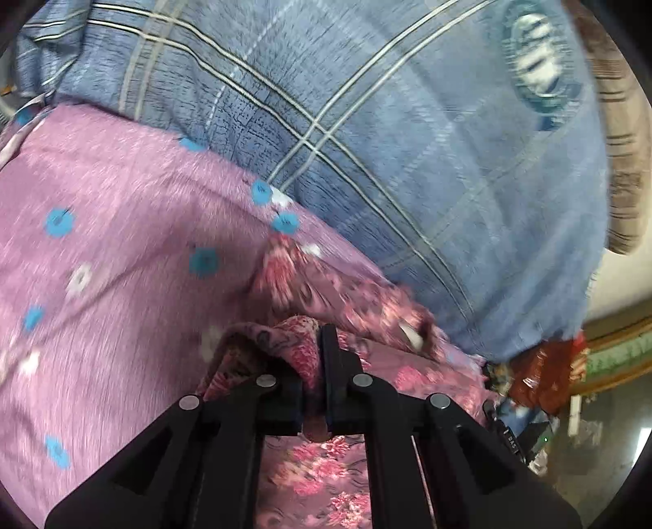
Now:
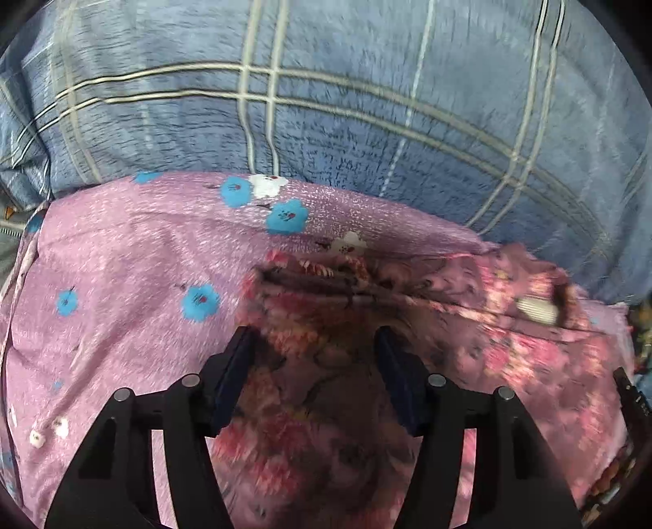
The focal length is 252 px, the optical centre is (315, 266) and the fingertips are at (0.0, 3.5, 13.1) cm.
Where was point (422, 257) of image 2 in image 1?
[348, 275]
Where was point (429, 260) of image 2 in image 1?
[352, 279]
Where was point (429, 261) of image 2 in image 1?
[352, 279]
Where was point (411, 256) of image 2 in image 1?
[342, 273]
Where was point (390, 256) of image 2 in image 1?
[332, 268]
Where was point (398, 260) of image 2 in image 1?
[337, 273]
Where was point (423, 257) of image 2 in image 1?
[348, 275]
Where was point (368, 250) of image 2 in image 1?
[321, 261]
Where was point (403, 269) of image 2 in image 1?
[339, 278]
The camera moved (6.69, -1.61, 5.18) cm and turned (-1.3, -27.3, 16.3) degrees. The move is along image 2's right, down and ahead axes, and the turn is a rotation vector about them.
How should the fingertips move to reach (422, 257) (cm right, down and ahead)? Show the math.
In image 1: (348, 275)
Lens distortion: too large to triangulate
Depth by eye ≈ 14.0 cm
Right of the camera ≈ 6.4 cm
Down from the camera ≈ -0.6 cm
Offset = (right, down, depth) - fingertips = (6.4, -0.6, 14.0) - (0.0, 3.5, 13.1) = (6.4, -4.1, 0.9) cm
Is that point where the fingertips would close? no
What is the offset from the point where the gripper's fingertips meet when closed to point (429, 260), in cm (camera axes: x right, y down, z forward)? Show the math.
In image 1: (352, 279)
Lens distortion: too large to triangulate
Depth by eye ≈ 13.9 cm
Right of the camera ≈ 6.8 cm
Down from the camera ≈ -0.4 cm
Offset = (right, down, depth) - fingertips = (6.8, -0.4, 13.9) - (0.0, 3.5, 13.1) = (6.8, -3.9, 0.8) cm
Is that point where the fingertips would close? no
